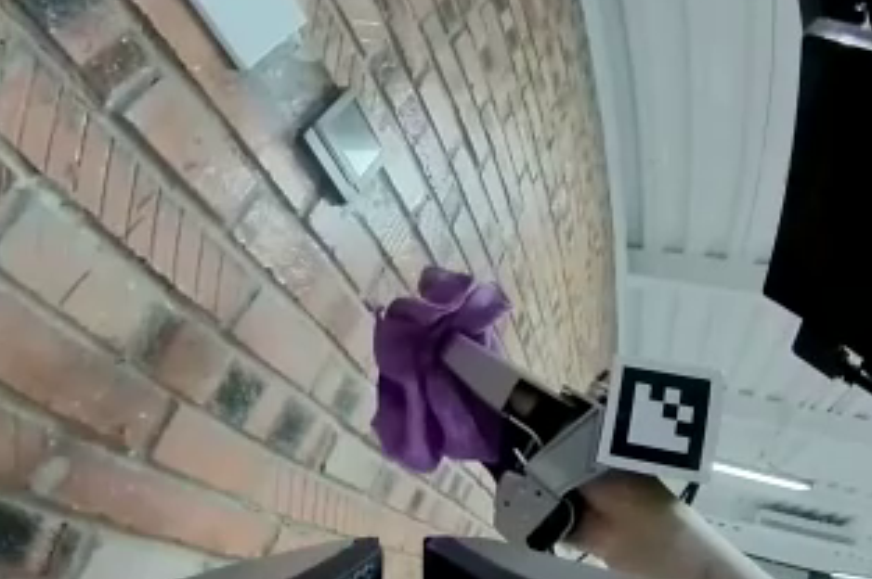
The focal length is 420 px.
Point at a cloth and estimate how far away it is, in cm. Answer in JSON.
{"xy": [427, 424], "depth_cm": 29.5}
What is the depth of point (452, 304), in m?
0.312
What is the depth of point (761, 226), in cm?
153.4
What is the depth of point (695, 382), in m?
0.202
